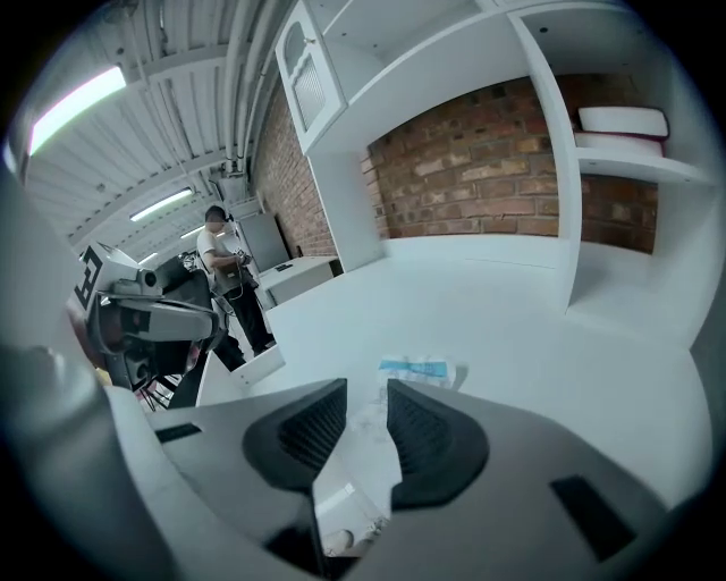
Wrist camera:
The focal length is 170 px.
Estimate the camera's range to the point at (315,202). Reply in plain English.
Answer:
About 127.0 cm from the camera.
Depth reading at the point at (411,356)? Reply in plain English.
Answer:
Estimated at 21.4 cm.
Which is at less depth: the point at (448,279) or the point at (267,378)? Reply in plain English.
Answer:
The closer one is the point at (448,279).
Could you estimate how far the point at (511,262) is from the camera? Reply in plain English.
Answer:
It's roughly 40.7 cm from the lens.
